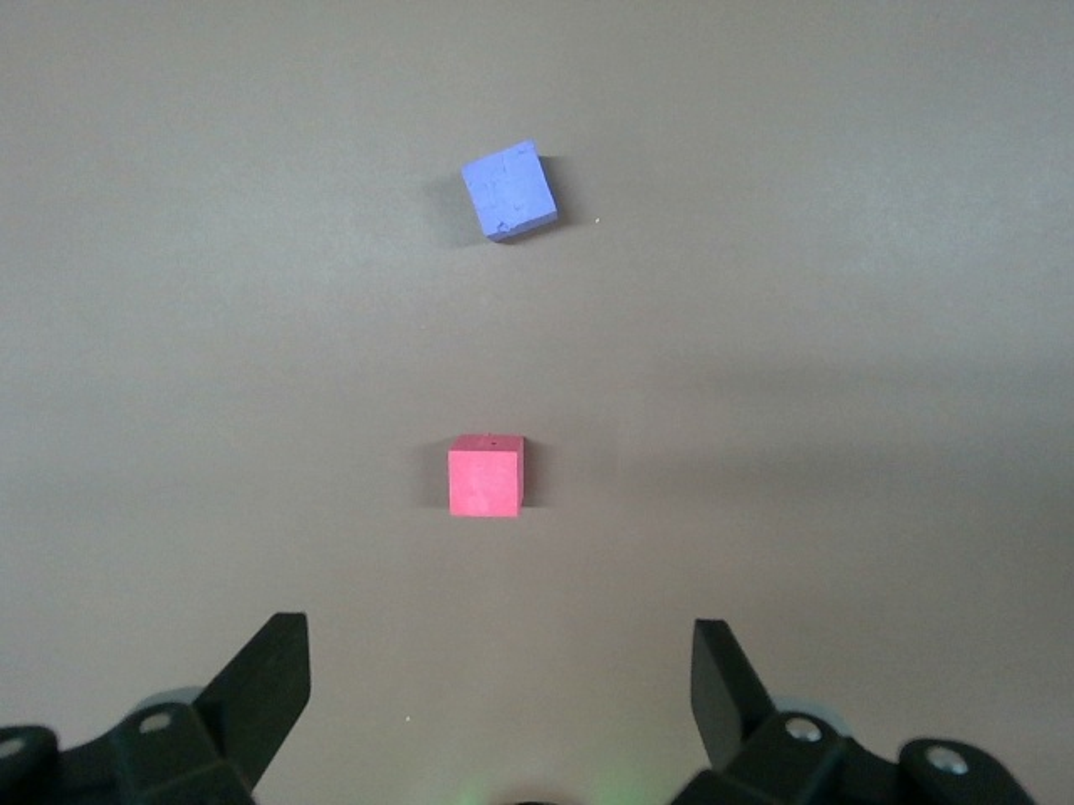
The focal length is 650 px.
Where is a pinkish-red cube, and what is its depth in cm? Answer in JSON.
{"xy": [484, 477], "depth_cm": 56.0}
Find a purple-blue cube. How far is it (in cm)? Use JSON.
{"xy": [509, 190], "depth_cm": 51.5}
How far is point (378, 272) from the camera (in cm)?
59.0
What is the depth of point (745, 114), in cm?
55.2
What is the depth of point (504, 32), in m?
0.548
